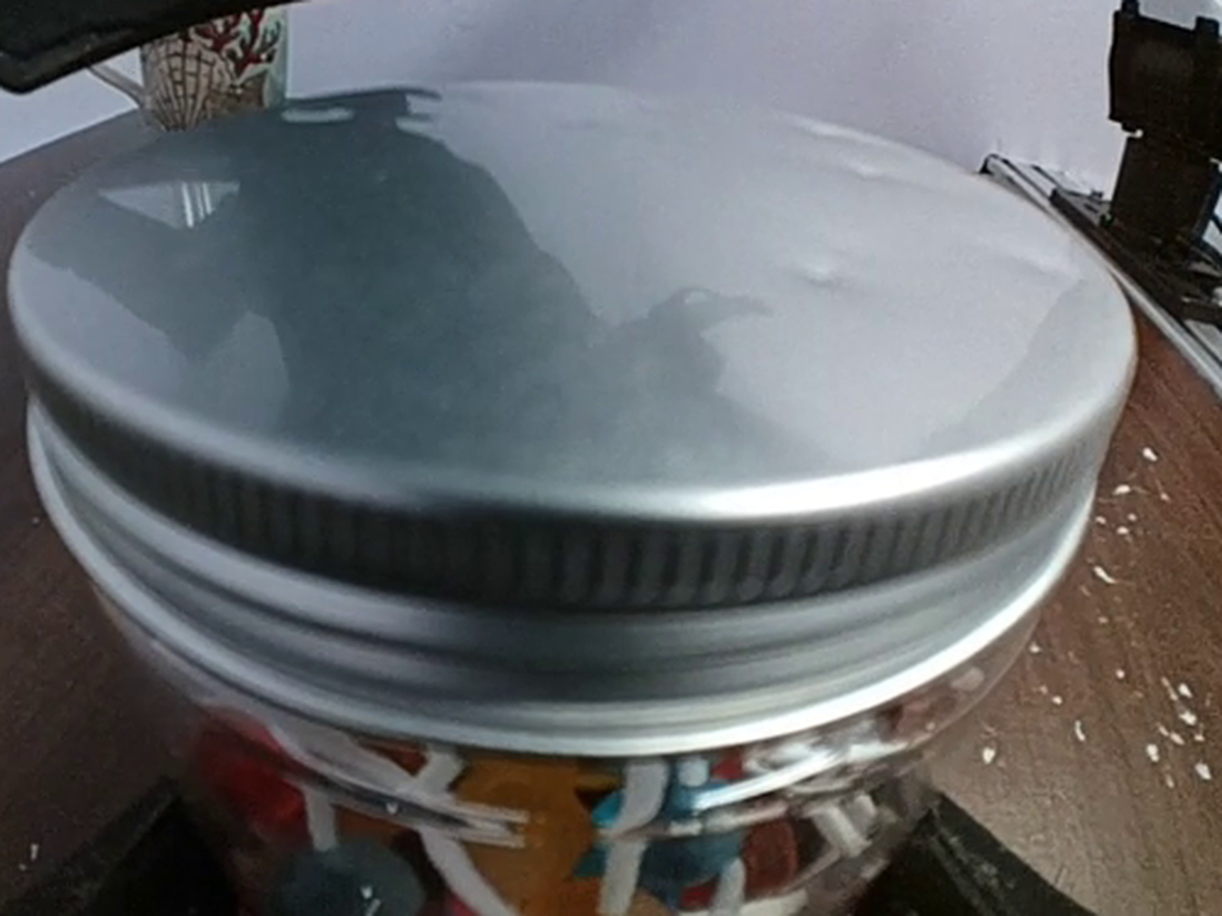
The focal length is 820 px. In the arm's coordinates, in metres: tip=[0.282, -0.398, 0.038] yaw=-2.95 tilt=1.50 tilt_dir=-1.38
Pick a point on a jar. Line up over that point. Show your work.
Jar: at (566, 478)
Going straight down, the gripper lands at: (537, 914)
Error right in the image ~ -0.001 m
Error up in the image ~ -0.020 m, ignoring height (the point only appears above the landing spot because of the viewpoint)
Image right, in the arm's axes = (cos(yaw), sin(yaw)) = (cos(-2.95), sin(-2.95)) = (-0.982, -0.190)
Image up, in the arm's axes = (-sin(yaw), cos(yaw)) = (0.190, -0.982)
Move = error right * image right + error up * image up = -0.001 * (-0.982, -0.190) + (-0.020) * (0.190, -0.982) = (-0.003, 0.020) m
Goal = tip + move = (0.282, -0.398) + (-0.003, 0.020) = (0.279, -0.378) m
Length of the move = sqrt((-0.003)**2 + 0.020**2) = 0.02022 m
Already lined up (within 0.02 m)? 0.02022 >= 0.02, so no
